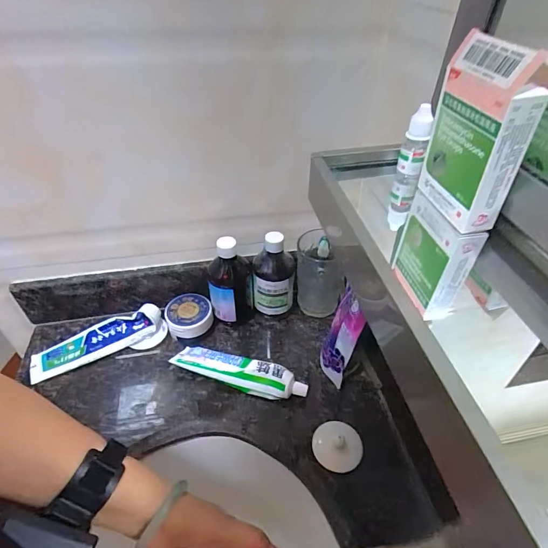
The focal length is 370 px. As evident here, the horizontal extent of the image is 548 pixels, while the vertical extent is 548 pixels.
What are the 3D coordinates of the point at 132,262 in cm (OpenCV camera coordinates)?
(-20.8, -1.7, 53.7)

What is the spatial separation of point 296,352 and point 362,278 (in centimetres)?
14.8

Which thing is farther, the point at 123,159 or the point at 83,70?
the point at 123,159

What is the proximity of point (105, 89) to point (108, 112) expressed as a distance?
1.08 inches

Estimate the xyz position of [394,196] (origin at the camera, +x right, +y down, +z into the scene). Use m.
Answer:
(0.108, -0.069, 0.329)

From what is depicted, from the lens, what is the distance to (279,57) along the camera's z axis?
0.44 meters

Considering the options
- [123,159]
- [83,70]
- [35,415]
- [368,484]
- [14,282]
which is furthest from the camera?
[14,282]

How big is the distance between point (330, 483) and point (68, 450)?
0.895ft

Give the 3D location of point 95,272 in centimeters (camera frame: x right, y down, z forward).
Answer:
(-26.0, -0.2, 53.5)

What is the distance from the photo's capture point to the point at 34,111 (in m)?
0.40

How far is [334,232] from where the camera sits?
0.51m

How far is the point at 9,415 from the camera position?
292mm

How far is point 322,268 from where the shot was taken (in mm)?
511

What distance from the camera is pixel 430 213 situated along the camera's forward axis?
0.928 ft

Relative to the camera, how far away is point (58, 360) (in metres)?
0.52

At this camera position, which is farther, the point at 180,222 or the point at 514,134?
the point at 180,222

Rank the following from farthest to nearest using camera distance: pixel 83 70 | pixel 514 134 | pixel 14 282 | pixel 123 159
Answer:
1. pixel 14 282
2. pixel 123 159
3. pixel 83 70
4. pixel 514 134

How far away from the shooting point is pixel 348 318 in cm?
42.4

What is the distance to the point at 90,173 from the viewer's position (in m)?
0.46

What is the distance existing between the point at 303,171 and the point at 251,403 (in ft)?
1.05

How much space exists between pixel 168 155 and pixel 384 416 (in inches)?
16.84

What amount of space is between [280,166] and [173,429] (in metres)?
0.36

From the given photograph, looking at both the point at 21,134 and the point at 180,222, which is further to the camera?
the point at 180,222
